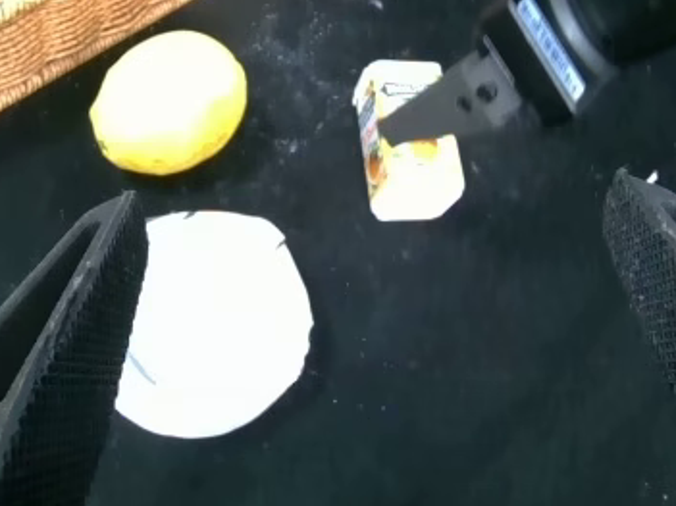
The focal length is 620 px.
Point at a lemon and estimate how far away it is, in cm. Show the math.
Pixel: (172, 95)
Edge pixels: (96, 140), (241, 67)
Apparent size = √((241 − 96)² + (140 − 67)²) = 162 px
Physical size ≈ 7.9 cm
Depth = focal length × physical size ÷ apparent size = 620 × 7.9 ÷ 162 = 30.2 cm
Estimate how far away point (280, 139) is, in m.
0.355
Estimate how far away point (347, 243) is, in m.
0.340
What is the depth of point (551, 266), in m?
0.362
